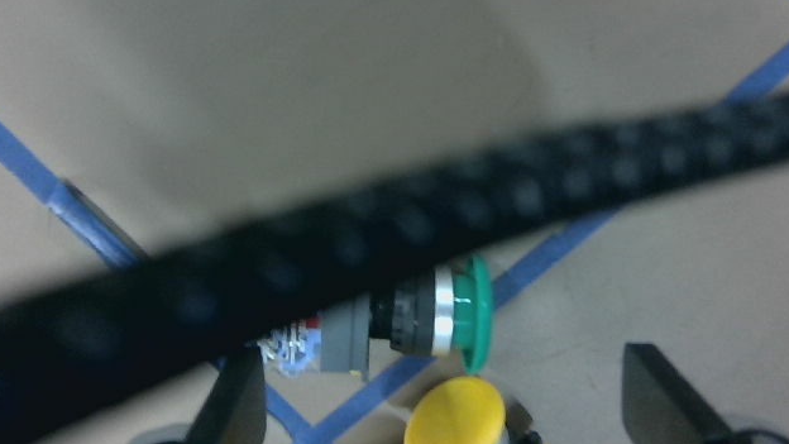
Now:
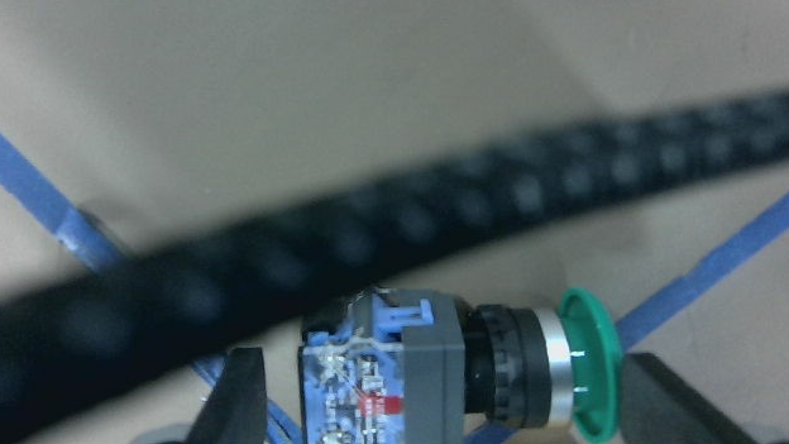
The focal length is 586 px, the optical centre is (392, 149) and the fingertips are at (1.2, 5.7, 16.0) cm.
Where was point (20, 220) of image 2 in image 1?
[18, 192]
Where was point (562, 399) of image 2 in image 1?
[442, 327]
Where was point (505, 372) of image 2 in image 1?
[401, 305]
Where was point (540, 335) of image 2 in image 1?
[432, 282]
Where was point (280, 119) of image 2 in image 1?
[222, 110]
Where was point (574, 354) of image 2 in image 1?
[458, 300]
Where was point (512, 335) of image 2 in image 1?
[411, 279]
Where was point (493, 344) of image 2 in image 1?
[396, 284]
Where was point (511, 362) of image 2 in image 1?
[407, 298]
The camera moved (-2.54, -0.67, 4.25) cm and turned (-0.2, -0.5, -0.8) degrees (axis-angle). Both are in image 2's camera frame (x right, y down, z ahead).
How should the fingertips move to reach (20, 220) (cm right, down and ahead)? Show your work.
Match in image 1: (18, 192)
Lens distortion: small
Without the rotation = (18, 192) rotated by (0.2, 0.5, 0.8) degrees = (25, 185)
Parallax in y = 185 − 220 = -35 px
Pixels from centre = 185 − 149 = 36 px
Depth = (focal length × move down − pixels from centre × move ahead) / parallax = (586 × (-0.67) − 36 × 4.25) / (-35) = (-392.62 − 153) / (-35) = -545.62 / (-35) = 15.6 cm
Right of the camera = (x − centre x) × depth / focal length = (20 − 392) × 15.6 / 586 = -9.9 cm
Down from the camera = (y − centre y) × depth / focal length = (220 − 149) × 15.6 / 586 = 1.9 cm
Offset = (right, down, depth) − fingertips = (-9.9, 1.9, 15.6) − (1.2, 5.7, 16.0) = (-11.1, -3.8, -0.4) cm
Between the fingers? no
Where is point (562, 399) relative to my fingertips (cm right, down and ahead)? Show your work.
Match in image 1: (442, 327)
Lens distortion: small
Without the rotation = (442, 327) rotated by (0.2, 0.5, 0.8) degrees = (445, 326)
Parallax in x = 445 − 562 = -117 px
Pixels from centre = 445 − 392 = 53 px
Depth = (focal length × move right − pixels from centre × move ahead) / parallax = (586 × (-2.54) − 53 × 4.25) / (-117) = (-1488.44 − 225.25) / (-117) = -1713.69 / (-117) = 14.6 cm
Right of the camera = (x − centre x) × depth / focal length = (562 − 392) × 14.6 / 586 = 4.2 cm
Down from the camera = (y − centre y) × depth / focal length = (399 − 149) × 14.6 / 586 = 6.2 cm
Offset = (right, down, depth) − fingertips = (4.2, 6.2, 14.6) − (1.2, 5.7, 16.0) = (3.0, 0.5, -1.4) cm
Between the fingers? maybe
